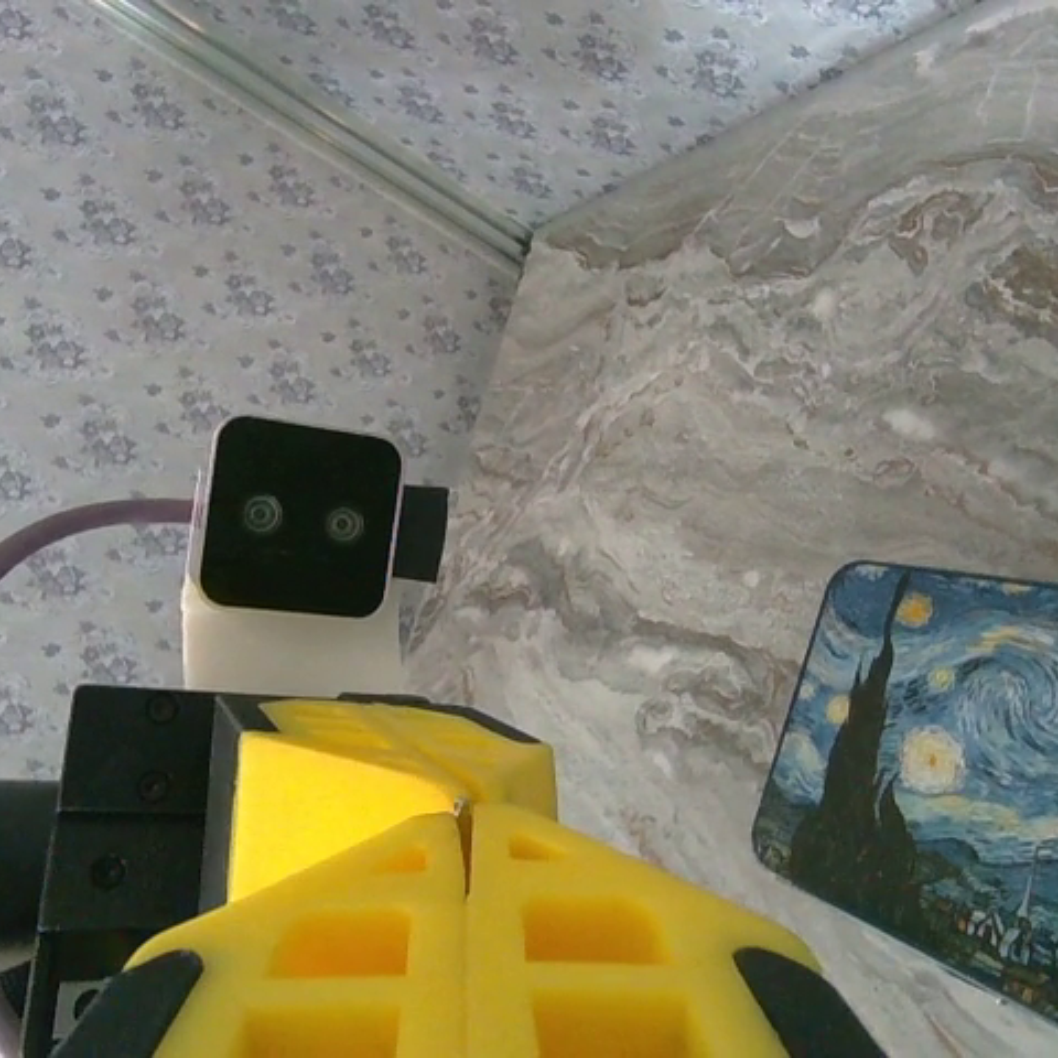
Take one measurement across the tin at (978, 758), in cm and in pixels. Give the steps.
True size ≈ 12.9 cm
Edges: (951, 971), (1002, 578)
Size in pixels = sqrt((1002 - 951)^2 + (971 - 578)^2) = 396 px
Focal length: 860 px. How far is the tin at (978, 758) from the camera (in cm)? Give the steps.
Depth = focal length * true size / size in pixels = 860 * 12.9 / 396 = 28.0 cm
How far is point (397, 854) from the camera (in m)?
0.081
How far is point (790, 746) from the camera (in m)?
0.341
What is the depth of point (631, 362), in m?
0.649
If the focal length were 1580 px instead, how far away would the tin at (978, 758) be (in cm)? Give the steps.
Depth = focal length * true size / size in pixels = 1580 * 12.9 / 396 = 51.5 cm
